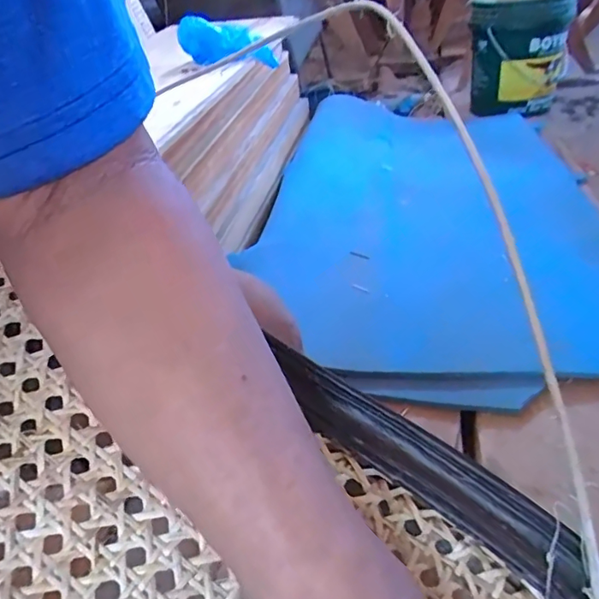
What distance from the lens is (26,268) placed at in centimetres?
19.9

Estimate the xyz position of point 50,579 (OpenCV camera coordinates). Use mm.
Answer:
(-95, 106, 189)

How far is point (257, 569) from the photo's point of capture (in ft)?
0.528

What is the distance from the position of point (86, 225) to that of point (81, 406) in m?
0.088

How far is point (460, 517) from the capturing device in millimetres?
220

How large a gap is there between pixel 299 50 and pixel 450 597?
1826 millimetres

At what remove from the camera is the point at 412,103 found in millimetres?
2094

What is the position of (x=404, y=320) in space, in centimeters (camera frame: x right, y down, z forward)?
(28.9, 5.9, 141.7)

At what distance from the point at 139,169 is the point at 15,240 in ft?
0.187

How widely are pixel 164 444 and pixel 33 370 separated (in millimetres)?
99

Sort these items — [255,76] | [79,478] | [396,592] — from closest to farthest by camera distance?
[396,592]
[79,478]
[255,76]

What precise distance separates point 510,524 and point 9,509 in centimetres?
20.7

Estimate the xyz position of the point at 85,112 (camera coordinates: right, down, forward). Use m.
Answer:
(-0.083, -0.073, 0.197)

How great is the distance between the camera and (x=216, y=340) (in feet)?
0.608

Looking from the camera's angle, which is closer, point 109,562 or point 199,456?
point 199,456

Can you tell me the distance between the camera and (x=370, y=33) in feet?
8.117

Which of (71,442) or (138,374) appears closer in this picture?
(138,374)

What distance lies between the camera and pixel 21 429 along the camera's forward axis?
0.728 feet

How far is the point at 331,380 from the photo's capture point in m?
0.243

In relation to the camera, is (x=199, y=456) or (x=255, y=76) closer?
(x=199, y=456)

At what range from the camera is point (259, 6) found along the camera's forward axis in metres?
1.701

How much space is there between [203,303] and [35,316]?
0.243ft

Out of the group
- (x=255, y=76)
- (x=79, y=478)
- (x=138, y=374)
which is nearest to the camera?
(x=138, y=374)
